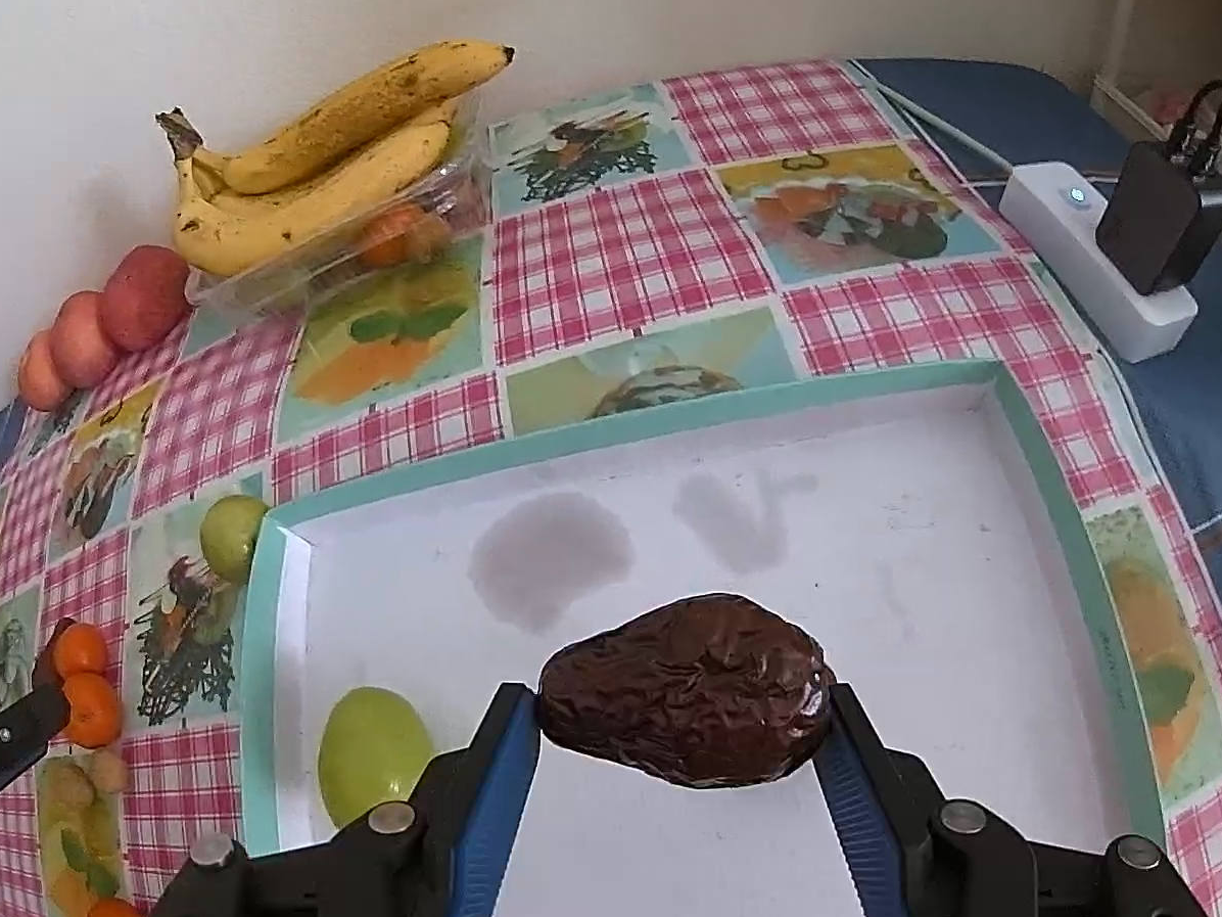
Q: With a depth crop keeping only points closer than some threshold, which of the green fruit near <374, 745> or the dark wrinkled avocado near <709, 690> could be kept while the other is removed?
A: the dark wrinkled avocado
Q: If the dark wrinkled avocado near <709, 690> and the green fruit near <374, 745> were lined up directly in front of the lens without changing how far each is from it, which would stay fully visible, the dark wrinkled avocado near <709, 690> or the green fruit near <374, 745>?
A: the dark wrinkled avocado
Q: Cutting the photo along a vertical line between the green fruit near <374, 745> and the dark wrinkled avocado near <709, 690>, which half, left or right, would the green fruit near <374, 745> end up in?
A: left
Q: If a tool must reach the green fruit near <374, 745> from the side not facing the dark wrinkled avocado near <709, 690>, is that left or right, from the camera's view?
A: left
